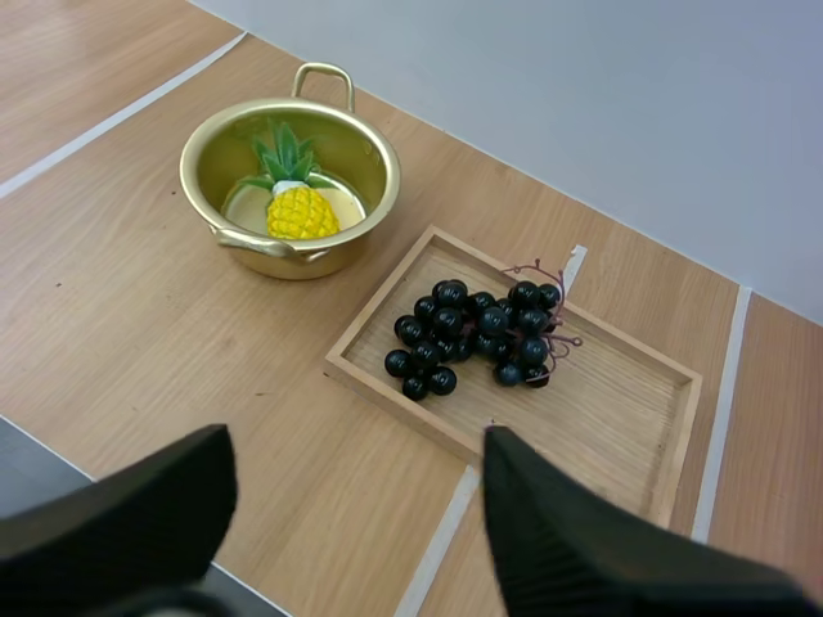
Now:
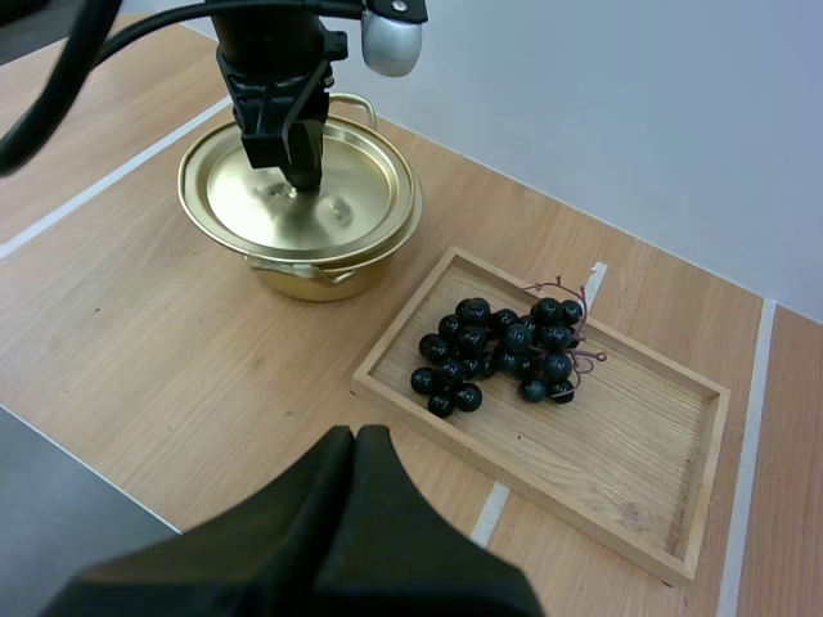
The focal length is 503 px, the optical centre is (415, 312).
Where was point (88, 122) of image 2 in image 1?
[48, 85]
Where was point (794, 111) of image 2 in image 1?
[777, 96]
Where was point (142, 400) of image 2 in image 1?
[105, 379]
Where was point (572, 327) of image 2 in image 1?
[549, 311]
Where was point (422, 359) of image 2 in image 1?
[397, 341]
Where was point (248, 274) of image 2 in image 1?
[219, 251]
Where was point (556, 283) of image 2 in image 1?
[534, 266]
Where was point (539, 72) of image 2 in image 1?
[523, 48]
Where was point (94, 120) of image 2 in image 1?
[55, 82]
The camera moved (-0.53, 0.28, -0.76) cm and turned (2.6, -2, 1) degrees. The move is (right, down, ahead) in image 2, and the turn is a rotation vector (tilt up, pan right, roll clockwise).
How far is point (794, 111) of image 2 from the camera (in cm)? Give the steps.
In image 1: (777, 96)
Lens distortion: small
With the camera's turn undone = (777, 96) rotated by (-2.6, 2, -1) degrees = (793, 111)
Parallax in x = 793 - 794 = -1 px, too small to triangulate
Estimated depth ≈ 37.5 cm
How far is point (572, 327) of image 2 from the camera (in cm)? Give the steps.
In image 1: (549, 311)
Lens distortion: small
With the camera's turn undone = (549, 311) rotated by (-2.6, 2, -1) degrees = (568, 331)
Parallax in x = 568 - 572 = -4 px, too small to triangulate
Estimated depth ≈ 39.2 cm
